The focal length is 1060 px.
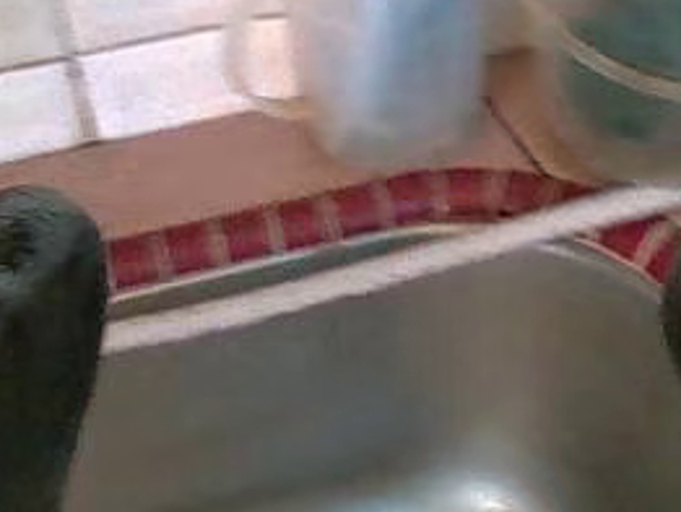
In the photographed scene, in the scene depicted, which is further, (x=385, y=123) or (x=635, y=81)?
(x=385, y=123)

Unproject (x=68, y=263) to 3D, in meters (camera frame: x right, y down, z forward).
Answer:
(-0.024, 0.001, 0.091)

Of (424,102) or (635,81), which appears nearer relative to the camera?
(635,81)

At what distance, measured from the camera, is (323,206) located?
344mm

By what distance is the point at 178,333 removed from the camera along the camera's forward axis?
31.8 cm

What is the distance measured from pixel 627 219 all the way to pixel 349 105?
94mm

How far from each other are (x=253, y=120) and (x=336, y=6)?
0.079m

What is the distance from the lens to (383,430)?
0.379 metres

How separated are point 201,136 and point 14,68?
70mm

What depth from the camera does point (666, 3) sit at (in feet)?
0.935

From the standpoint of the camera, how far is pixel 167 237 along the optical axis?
0.339 meters

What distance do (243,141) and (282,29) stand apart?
44mm

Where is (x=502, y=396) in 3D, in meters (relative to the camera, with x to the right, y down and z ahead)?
(0.056, 0.048, 0.367)

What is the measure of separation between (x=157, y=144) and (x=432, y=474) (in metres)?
0.158

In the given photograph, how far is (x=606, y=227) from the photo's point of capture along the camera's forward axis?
12.80 inches

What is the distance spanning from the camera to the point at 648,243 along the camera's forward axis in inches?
12.59

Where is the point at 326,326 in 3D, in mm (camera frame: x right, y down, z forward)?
(-5, 22, 339)

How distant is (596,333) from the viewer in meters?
0.335

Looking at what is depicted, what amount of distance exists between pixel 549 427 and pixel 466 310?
59 millimetres

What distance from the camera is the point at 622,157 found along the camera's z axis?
12.49 inches
